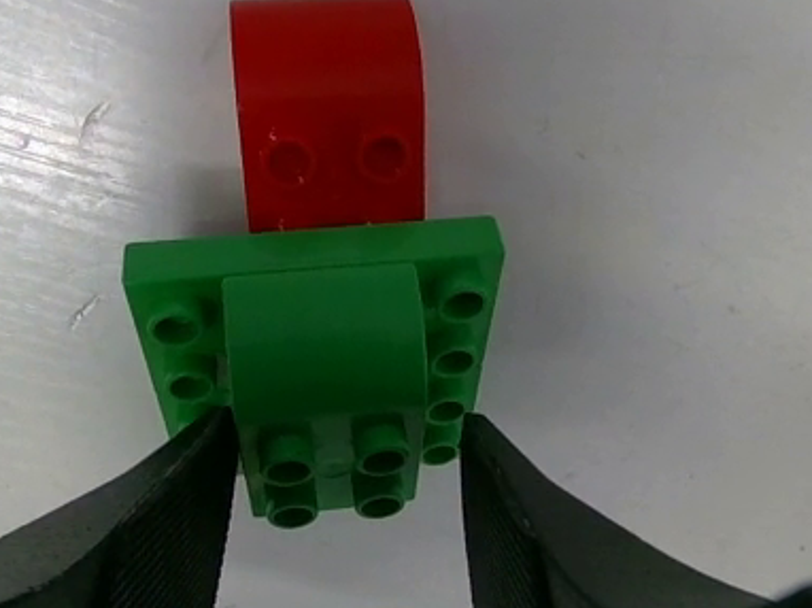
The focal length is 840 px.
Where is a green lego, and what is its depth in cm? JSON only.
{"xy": [341, 341], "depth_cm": 13.0}
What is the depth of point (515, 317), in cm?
18.3
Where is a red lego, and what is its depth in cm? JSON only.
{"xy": [330, 64], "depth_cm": 13.3}
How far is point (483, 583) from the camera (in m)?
0.118
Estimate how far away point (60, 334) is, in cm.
17.0
